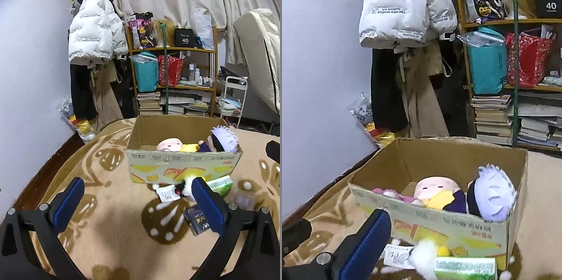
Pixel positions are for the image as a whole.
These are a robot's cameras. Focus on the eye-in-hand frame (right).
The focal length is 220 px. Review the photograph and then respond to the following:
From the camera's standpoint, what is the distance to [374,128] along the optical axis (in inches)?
48.53

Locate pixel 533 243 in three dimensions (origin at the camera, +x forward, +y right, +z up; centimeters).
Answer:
(27.1, 15.8, -15.6)

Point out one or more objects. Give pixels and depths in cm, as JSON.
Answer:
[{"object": "small white fluffy plush toy", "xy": [423, 256], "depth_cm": 25.8}, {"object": "open brown cardboard box", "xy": [444, 228], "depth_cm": 24.9}]

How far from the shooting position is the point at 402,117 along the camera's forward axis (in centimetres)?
120.4

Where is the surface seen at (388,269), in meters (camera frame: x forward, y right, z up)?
(0.297, -0.063, -0.195)

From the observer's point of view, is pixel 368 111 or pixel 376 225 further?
pixel 368 111

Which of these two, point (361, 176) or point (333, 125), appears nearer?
point (361, 176)

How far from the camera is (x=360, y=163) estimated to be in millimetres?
1401

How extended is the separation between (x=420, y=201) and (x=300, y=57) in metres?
1.090

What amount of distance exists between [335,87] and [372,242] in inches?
48.87

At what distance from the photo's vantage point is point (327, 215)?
0.453 meters

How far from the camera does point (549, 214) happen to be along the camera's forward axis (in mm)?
308

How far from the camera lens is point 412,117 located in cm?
124.2

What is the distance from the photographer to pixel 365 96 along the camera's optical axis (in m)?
1.296

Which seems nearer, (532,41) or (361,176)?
(361,176)

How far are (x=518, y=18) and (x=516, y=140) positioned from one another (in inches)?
24.12

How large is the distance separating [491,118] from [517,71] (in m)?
0.305

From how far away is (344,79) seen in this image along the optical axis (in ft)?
3.964
